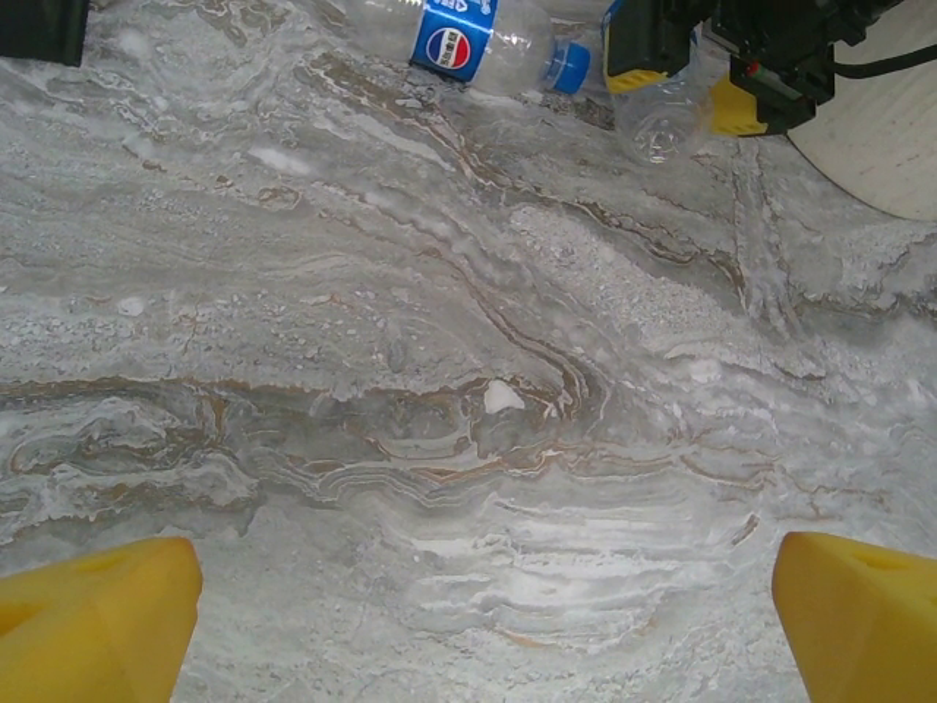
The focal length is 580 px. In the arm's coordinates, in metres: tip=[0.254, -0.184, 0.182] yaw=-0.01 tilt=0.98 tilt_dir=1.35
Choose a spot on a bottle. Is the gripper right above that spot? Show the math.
Bottle: at (499, 47)
Where the gripper would land: (358, 626)
Gap right in the image ≈ 0.047 m
Gap up in the image ≈ 0.321 m
Image right, in the arm's axes = (cos(yaw), sin(yaw)) = (cos(-0.01), sin(-0.01)) = (1.000, -0.010)
Image up, in the arm's axes = (-sin(yaw), cos(yaw)) = (0.010, 1.000)
Move = gap right * image right + gap up * image up = 0.047 * (1.000, -0.010) + 0.321 * (0.010, 1.000) = (0.050, 0.321) m
Goal = tip + move = (0.254, -0.184) + (0.050, 0.321) = (0.304, 0.137) m
Distance to move = sqrt(0.050^2 + 0.321^2) = 0.325 m
Lined up (within 0.02 m)? 0.325 >= 0.02, so no
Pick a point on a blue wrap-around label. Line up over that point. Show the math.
Blue wrap-around label: at (457, 25)
Where the gripper would land: (358, 626)
Gap right in the image ≈ 0.018 m
Gap up in the image ≈ 0.322 m
Image right, in the arm's axes = (cos(yaw), sin(yaw)) = (cos(-0.01), sin(-0.01)) = (1.000, -0.010)
Image up, in the arm's axes = (-sin(yaw), cos(yaw)) = (0.010, 1.000)
Move = gap right * image right + gap up * image up = 0.018 * (1.000, -0.010) + 0.322 * (0.010, 1.000) = (0.021, 0.322) m
Goal = tip + move = (0.254, -0.184) + (0.021, 0.322) = (0.275, 0.138) m
Distance to move = sqrt(0.021^2 + 0.322^2) = 0.323 m
Lined up before the move (within 0.02 m)? 0.323 >= 0.02, so no
